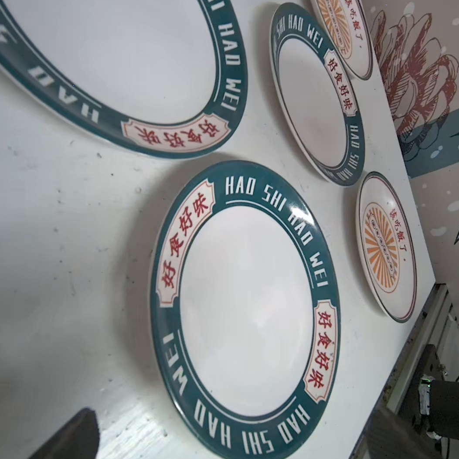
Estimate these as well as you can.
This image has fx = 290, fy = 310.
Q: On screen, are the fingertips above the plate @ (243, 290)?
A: No.
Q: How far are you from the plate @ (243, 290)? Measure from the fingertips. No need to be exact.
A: 11cm.
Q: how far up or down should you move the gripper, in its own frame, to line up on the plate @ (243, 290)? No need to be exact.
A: 2cm down.
